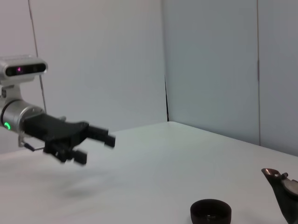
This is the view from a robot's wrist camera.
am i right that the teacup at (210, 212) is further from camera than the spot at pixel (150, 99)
No.

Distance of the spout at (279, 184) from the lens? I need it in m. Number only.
0.280

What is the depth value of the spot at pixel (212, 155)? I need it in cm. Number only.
62.7

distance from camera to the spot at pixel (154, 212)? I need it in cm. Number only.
41.3

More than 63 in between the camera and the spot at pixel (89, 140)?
No.

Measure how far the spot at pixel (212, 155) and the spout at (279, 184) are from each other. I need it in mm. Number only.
348

